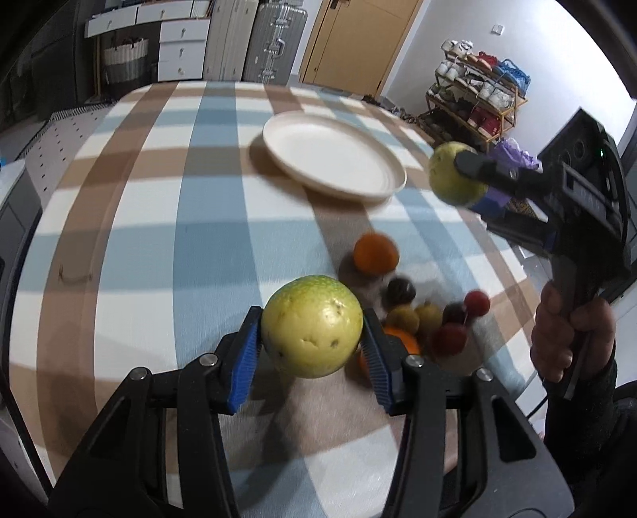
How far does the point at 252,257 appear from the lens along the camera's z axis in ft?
0.635

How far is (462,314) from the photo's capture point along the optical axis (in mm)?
192

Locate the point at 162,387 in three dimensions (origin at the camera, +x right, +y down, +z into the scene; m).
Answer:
(-0.051, 0.047, 0.062)

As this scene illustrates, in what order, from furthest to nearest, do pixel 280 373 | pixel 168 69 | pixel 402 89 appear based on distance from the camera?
pixel 402 89
pixel 168 69
pixel 280 373

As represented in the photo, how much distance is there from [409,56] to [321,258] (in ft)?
8.978

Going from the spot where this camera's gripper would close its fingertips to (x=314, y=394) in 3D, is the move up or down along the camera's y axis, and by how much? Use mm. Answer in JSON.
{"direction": "down", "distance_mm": 61}

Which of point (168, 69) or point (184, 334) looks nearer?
point (184, 334)

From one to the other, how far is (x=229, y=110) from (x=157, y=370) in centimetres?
38.1

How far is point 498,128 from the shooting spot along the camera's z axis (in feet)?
3.489

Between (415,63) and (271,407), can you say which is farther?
(415,63)

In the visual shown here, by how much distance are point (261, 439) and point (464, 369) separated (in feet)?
0.621

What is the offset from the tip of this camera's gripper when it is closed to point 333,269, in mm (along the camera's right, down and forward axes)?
(19, -18, 79)

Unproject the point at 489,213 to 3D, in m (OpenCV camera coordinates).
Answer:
(0.152, -0.030, 0.168)

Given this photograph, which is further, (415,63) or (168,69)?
(415,63)

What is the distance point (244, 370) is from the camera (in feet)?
0.260

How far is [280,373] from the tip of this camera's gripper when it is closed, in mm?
53

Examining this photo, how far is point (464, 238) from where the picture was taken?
310 mm

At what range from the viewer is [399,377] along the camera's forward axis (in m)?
0.071

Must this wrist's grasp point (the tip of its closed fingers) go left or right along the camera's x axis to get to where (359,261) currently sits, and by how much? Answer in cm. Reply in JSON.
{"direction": "right", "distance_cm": 3.9}

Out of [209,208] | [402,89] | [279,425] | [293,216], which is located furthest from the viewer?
[402,89]

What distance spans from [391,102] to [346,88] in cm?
50.3

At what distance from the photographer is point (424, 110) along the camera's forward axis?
72.28 inches

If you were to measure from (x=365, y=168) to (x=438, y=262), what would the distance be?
0.530 feet

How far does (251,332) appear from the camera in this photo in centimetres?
9.6

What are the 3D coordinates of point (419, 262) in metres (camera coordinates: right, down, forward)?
(0.117, 0.014, 0.248)

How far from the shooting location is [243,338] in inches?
3.57

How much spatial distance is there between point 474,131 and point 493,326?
1.517m
